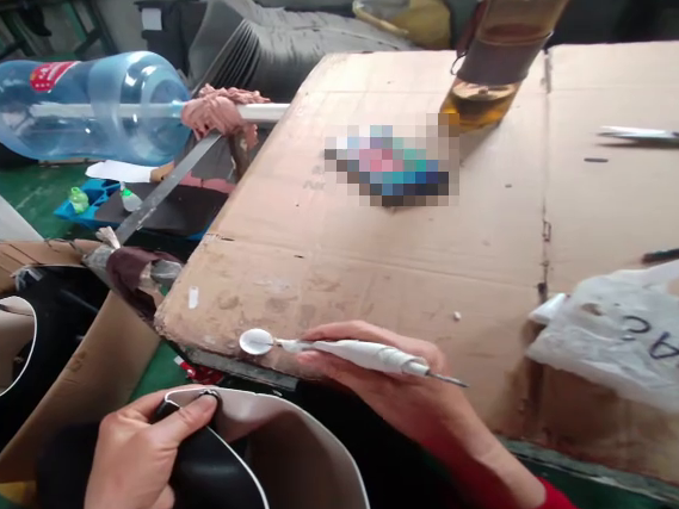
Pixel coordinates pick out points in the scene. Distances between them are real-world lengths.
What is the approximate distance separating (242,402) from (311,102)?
1.910ft

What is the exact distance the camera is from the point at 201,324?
13.77 inches

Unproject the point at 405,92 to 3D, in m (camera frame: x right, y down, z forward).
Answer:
(0.085, -0.314, 0.632)

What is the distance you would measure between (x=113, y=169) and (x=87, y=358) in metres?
1.138

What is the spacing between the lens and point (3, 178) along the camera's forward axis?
1.541m

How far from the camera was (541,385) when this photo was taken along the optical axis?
1.163 feet

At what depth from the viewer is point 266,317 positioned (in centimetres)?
36.3

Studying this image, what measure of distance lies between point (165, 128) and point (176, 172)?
193 mm

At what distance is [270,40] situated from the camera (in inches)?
35.28

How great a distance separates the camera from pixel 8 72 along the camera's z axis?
58.0 centimetres

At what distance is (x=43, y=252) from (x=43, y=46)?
5.120ft

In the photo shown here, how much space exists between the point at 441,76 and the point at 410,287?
47.7 centimetres

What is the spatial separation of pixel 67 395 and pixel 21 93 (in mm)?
796

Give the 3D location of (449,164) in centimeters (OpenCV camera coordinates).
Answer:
(10.9, -12.8, 47.8)

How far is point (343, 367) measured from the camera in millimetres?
284

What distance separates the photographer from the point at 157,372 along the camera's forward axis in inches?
35.73

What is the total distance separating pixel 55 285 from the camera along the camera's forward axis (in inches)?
32.66

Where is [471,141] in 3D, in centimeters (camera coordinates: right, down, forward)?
(14.9, -18.4, 55.5)
